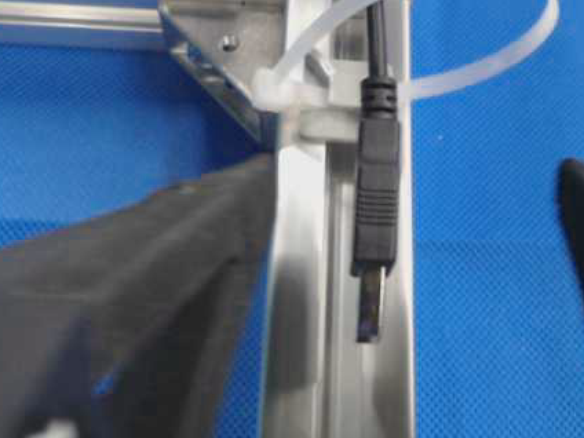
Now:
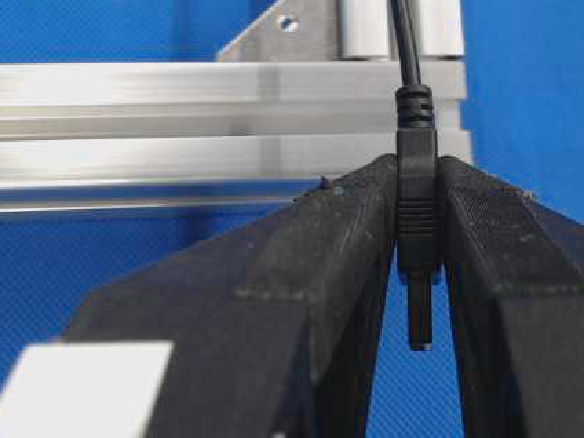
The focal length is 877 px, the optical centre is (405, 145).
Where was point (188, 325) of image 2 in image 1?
on the gripper
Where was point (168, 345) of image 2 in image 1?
moved
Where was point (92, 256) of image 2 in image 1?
out of view
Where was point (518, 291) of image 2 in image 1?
on the gripper
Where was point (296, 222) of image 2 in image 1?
on the gripper
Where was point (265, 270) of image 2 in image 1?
on the gripper
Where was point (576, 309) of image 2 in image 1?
on the gripper
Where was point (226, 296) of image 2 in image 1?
on the gripper
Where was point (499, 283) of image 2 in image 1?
on the gripper
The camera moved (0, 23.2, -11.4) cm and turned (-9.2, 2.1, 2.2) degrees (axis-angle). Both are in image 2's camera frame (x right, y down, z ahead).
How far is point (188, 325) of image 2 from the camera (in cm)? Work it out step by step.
In image 1: it moves with the camera, so can't triangulate
Depth ≈ 7.2 cm
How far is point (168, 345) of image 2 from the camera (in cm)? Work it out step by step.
In image 1: it moved, so can't triangulate
Depth ≈ 6.9 cm
